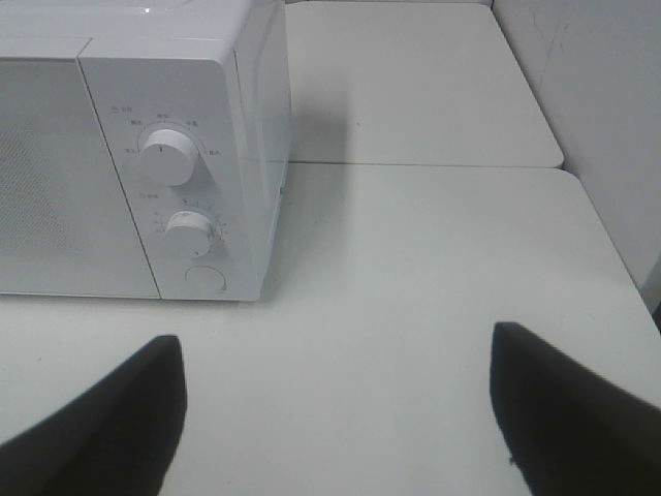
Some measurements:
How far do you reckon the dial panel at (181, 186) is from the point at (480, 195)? 383mm.
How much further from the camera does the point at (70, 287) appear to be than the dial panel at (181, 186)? 86mm.
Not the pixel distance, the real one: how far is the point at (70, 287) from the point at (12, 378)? 86mm.
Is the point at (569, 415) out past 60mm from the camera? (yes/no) Yes.
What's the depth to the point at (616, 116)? 568mm.
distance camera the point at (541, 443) 98mm.
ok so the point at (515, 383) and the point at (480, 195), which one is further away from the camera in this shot The point at (480, 195).
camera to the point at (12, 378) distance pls 415mm.
